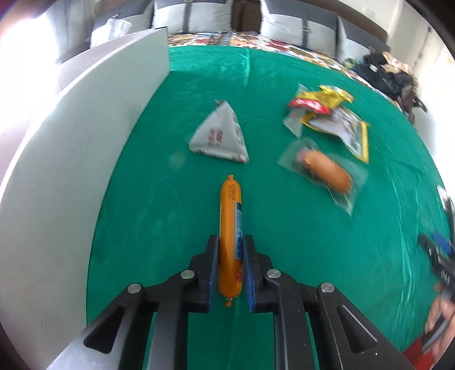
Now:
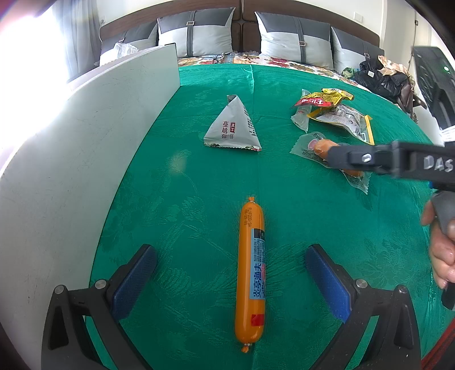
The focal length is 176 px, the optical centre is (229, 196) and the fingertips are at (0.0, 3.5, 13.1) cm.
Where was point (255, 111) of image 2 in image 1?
[246, 109]
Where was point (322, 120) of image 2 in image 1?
[316, 126]
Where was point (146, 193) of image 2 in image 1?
[132, 204]
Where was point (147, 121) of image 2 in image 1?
[132, 117]
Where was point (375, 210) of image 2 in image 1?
[356, 230]
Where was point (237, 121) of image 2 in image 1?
[224, 130]
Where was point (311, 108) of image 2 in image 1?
[306, 111]
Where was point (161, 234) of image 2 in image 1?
[147, 250]
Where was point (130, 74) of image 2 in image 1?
[116, 69]
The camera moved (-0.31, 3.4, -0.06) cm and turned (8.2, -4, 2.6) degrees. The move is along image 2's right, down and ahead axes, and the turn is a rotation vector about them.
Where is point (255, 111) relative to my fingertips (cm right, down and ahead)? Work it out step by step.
In image 1: (246, 109)
Lens distortion: small
Corrected for the turn = (246, 109) rotated by (-8.2, 4, -2.6) degrees = (254, 137)
Disparity in y = 137 - 111 = 26 px
Pixels from centre = 137 - 196 = -59 px
Depth = (focal length × move down - pixels from centre × move ahead) / disparity = (176 × 3.4 - (-59) × (-0.06)) / 26 = (598.4 - 3.54) / 26 = 594.86 / 26 = 22.9 cm
Right of the camera ≈ 3.8 cm
Down from the camera ≈ -12.1 cm
From the fingertips = (right, down, depth) - fingertips = (3.8, -12.1, 22.9) - (0.0, 3.5, 13.1) = (3.8, -15.6, 9.8) cm
If I closed now, would that point be between the fingertips? no
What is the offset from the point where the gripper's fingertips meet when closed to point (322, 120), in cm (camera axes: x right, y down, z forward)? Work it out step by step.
In image 1: (316, 126)
Lens distortion: too large to triangulate
Depth by eye ≈ 18.9 cm
Right of the camera ≈ 12.1 cm
Down from the camera ≈ -9.7 cm
From the fingertips = (right, down, depth) - fingertips = (12.1, -9.7, 18.9) - (0.0, 3.5, 13.1) = (12.1, -13.2, 5.8) cm
If I closed now, would that point be between the fingertips? no
